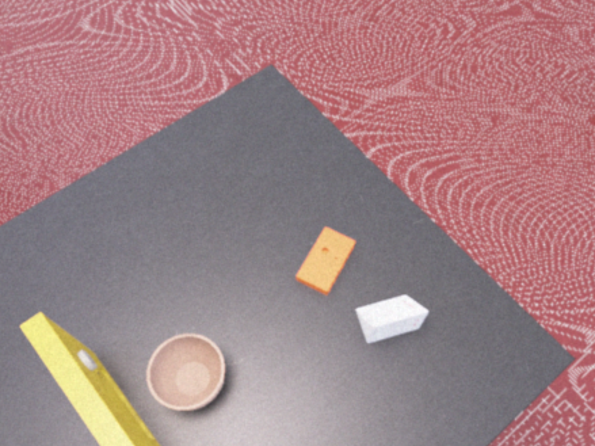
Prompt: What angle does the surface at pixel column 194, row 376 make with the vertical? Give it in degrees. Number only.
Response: 90

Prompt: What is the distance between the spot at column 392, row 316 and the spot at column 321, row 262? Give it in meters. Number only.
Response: 0.14

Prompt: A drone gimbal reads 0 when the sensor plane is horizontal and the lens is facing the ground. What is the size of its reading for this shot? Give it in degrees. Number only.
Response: 29

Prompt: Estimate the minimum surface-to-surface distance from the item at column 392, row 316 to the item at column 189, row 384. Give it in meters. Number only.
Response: 0.19

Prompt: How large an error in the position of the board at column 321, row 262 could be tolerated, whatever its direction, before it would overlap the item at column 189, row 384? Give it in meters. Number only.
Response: 0.15

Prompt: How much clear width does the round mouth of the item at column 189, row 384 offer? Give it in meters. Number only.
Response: 0.09

